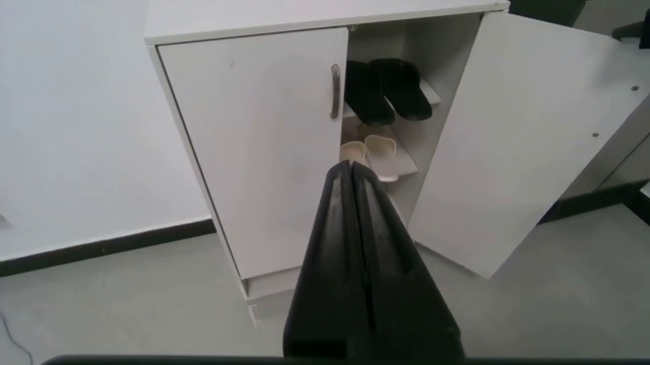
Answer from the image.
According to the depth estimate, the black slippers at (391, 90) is 27.4 inches from the camera.
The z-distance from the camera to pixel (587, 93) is 20.4 inches.
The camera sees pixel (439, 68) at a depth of 26.9 inches.
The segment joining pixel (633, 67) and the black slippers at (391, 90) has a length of 14.7 inches.
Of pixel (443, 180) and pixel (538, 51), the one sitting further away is pixel (443, 180).
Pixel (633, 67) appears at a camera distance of 18.6 inches.
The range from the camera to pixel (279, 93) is 19.2 inches.
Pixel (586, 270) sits 44.2 inches from the camera.
